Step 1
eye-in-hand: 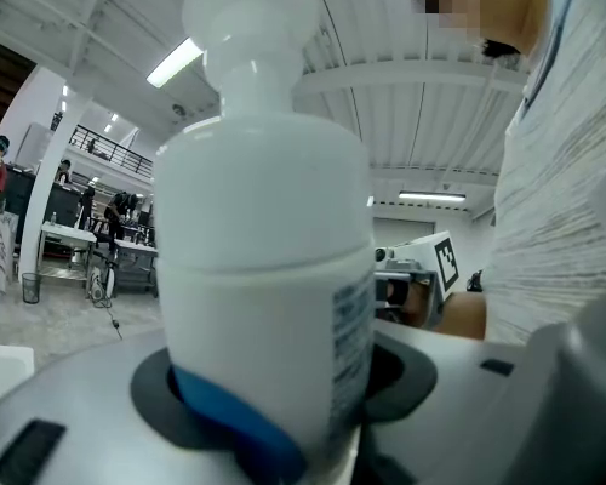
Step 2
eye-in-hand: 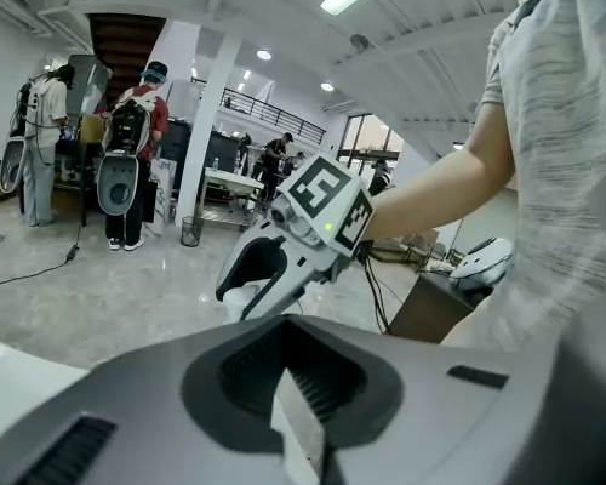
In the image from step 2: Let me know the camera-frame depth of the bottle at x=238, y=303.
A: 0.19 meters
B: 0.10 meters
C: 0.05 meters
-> A: 0.19 meters
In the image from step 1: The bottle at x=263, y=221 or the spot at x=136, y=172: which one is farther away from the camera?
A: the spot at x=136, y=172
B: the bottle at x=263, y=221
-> A: the spot at x=136, y=172
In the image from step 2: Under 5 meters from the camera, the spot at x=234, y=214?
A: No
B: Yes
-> B: Yes
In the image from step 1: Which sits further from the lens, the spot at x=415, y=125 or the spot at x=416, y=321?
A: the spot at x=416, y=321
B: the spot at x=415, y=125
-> B: the spot at x=415, y=125
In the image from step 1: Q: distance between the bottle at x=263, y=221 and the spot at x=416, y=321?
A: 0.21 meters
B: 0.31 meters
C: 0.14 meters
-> A: 0.21 meters
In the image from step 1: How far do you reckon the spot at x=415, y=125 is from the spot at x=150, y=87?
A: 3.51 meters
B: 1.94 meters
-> A: 3.51 meters
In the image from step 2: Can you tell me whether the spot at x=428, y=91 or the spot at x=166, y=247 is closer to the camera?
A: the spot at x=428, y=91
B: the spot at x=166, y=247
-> B: the spot at x=166, y=247
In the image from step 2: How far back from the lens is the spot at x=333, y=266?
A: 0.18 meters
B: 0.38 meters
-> A: 0.18 meters
